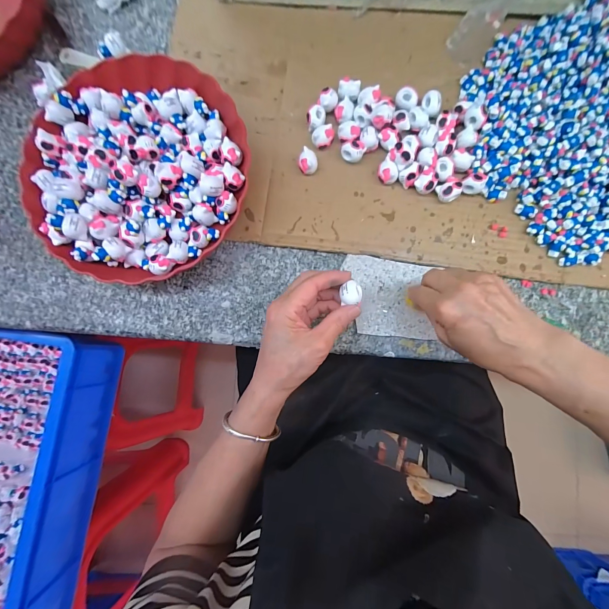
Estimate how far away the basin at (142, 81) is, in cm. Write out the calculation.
Edges: (19, 168), (249, 168)
Physical size ≈ 25.6 cm
Size in the image = 249 - 19 = 230 px
Focal length ≈ 300 px
Distance from the camera = focal length × physical size / size in the image = 300 × 25.6 / 230 = 33.4 cm
